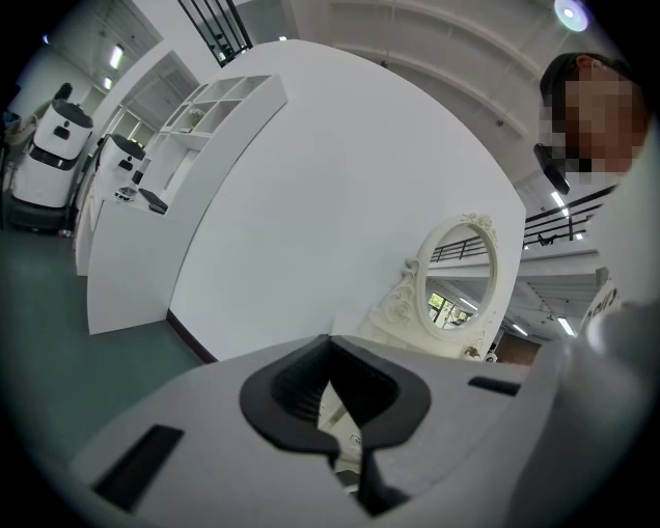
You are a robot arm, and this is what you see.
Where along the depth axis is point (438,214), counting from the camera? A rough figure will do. around 71 centimetres
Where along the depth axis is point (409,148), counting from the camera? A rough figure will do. around 74 centimetres
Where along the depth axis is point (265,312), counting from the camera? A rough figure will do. around 76 centimetres
